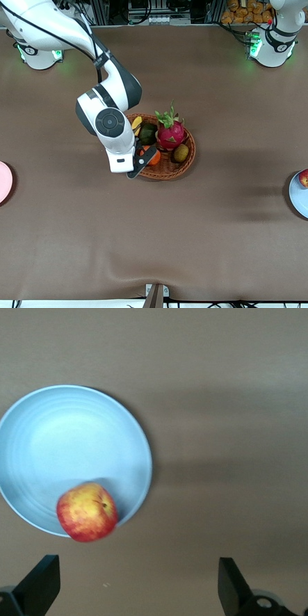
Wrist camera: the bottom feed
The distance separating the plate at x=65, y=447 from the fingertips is 0.24 m.
